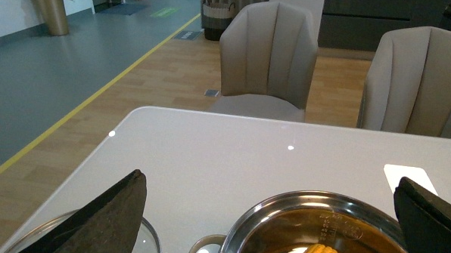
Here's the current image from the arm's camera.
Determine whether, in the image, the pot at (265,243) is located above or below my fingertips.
below

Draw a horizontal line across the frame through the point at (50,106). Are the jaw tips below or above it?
below

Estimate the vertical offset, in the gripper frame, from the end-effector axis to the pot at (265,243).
248 mm down

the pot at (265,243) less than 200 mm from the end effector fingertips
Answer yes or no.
no

